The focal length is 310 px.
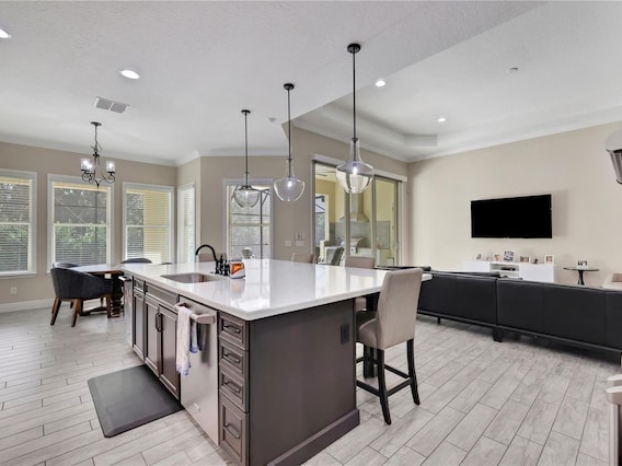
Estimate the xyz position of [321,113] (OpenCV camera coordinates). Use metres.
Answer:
(0.18, -1.96, 5.06)

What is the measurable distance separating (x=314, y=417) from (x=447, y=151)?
6590 mm

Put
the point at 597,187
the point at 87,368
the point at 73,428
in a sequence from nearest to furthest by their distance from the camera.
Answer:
the point at 73,428 < the point at 87,368 < the point at 597,187

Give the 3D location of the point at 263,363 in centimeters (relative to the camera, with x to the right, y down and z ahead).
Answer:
(-24, 67, 159)

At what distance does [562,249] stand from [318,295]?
5592 millimetres

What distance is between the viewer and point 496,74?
407 cm

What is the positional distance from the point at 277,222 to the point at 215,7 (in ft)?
12.3

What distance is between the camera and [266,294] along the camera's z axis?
1.88 m

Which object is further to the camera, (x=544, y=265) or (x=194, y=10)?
(x=544, y=265)

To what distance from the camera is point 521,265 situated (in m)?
5.45

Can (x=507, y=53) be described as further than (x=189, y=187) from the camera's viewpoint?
No

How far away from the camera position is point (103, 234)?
6.12 meters

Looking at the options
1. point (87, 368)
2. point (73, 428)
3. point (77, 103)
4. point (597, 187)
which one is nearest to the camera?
point (73, 428)

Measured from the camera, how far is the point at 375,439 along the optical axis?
1920 mm

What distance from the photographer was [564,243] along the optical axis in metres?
5.23

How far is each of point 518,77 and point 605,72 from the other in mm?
1095

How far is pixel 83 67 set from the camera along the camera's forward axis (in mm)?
2966

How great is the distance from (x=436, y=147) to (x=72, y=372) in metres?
7.02

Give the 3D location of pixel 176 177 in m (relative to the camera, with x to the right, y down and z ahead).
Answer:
(-2.92, -1.21, 6.91)

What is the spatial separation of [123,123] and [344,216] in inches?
159

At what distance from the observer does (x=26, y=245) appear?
5.41 m

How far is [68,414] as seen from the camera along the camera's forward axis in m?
2.30
